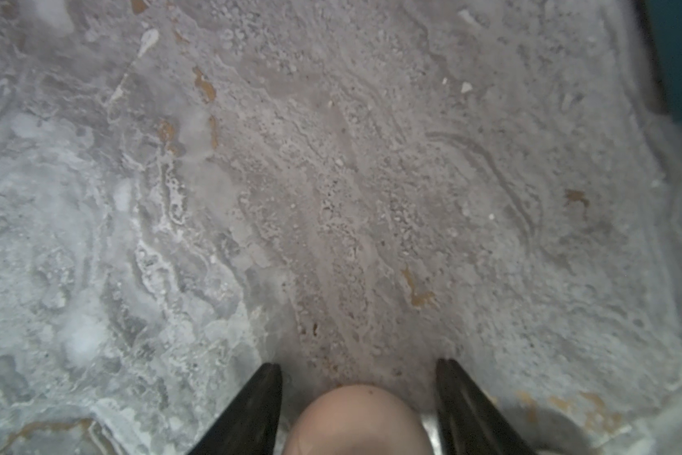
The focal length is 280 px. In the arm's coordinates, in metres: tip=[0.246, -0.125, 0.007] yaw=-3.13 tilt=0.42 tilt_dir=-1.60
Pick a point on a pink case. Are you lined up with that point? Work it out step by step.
Pink case: at (358, 423)
Going straight down, the gripper lands at: (359, 370)
Error right in the picture: about 0.000 m
Error up in the picture: about -0.005 m
Picture right, in the arm's axes = (cos(yaw), sin(yaw)) = (cos(-3.13), sin(-3.13)) = (-1.000, -0.012)
Picture up, in the arm's axes = (-sin(yaw), cos(yaw)) = (0.012, -1.000)
Move = error right * picture right + error up * picture up = 0.000 * (-1.000, -0.012) + (-0.005) * (0.012, -1.000) = (0.000, 0.005) m
Goal = tip + move = (0.246, -0.125) + (0.000, 0.005) = (0.246, -0.120) m
Length of the move = sqrt(0.000^2 + 0.005^2) = 0.005 m
Lined up (within 0.02 m)? 0.005 < 0.02, so yes
